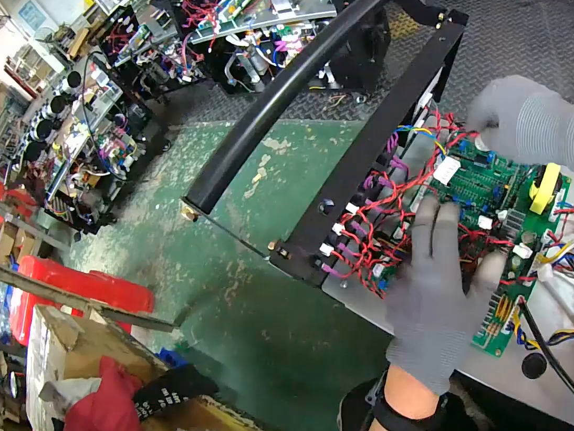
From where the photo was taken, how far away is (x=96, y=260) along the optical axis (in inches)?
57.58

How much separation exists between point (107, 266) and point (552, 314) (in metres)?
1.619

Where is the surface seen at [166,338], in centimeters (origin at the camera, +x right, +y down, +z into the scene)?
(-44.4, 41.1, 102.5)

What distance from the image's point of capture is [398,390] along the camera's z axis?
23.7 centimetres

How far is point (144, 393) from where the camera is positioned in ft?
1.494

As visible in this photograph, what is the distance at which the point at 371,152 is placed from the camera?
22.5 centimetres

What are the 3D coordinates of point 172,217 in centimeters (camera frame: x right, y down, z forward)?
(-46.6, 0.5, 124.9)

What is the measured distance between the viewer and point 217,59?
3.785ft

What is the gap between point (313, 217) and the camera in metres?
0.225

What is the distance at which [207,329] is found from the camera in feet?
3.104

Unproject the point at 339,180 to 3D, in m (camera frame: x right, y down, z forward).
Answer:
(0.037, -0.025, 0.228)

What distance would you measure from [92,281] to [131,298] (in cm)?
16.4

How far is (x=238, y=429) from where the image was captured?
0.414 metres

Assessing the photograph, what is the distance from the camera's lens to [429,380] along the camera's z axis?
0.718ft
